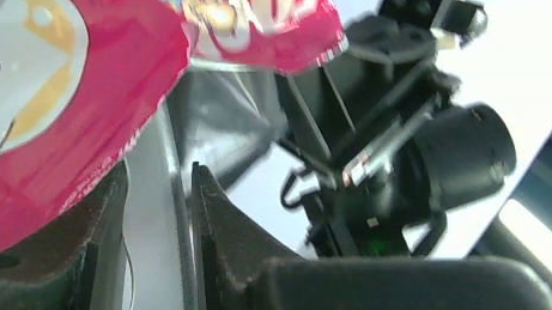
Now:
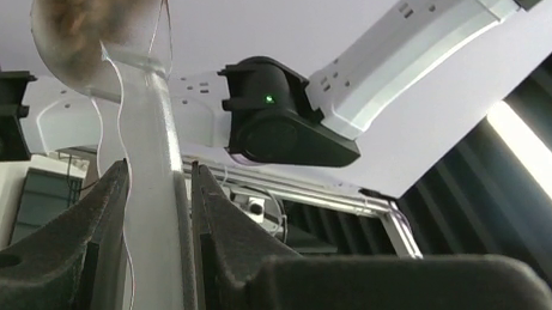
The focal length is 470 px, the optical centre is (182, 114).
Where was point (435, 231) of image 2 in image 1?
out of view
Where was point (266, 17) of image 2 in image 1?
hidden
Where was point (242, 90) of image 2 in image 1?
moved
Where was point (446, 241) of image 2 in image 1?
out of view
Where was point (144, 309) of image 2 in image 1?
moved
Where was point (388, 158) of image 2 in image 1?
out of view
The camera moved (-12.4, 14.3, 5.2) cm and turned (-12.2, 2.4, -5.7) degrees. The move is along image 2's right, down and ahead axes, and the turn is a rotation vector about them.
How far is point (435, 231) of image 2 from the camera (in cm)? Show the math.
Match in image 1: out of view, so can't triangulate
Depth ≈ 235.2 cm
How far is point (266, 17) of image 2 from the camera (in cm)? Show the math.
Match in image 1: hidden, so can't triangulate
Depth ≈ 73.5 cm
